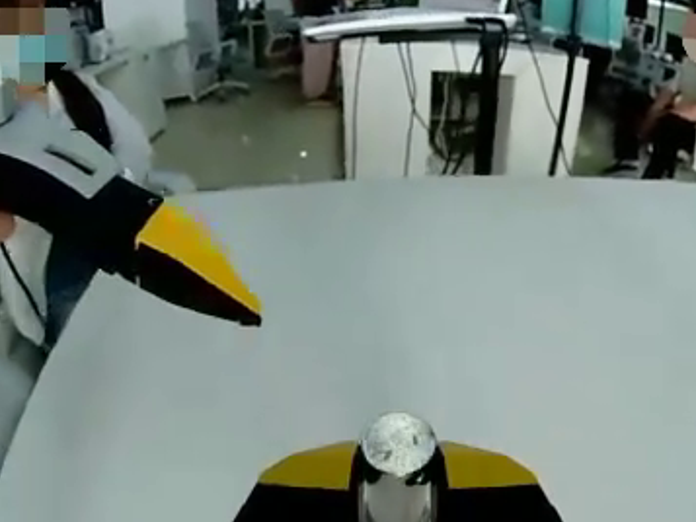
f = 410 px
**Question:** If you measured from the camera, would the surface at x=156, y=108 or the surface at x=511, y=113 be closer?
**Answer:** The surface at x=511, y=113, I think.

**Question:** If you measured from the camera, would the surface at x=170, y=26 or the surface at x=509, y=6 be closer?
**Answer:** The surface at x=509, y=6, I think.

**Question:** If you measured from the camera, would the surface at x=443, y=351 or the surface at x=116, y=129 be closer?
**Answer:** The surface at x=443, y=351, I think.

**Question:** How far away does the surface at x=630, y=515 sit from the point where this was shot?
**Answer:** It's about 13.8 cm away.

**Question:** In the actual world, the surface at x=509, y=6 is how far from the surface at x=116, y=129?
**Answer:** I'd say 84.3 cm.

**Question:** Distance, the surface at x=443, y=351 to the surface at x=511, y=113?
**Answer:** Just about 187.6 cm.

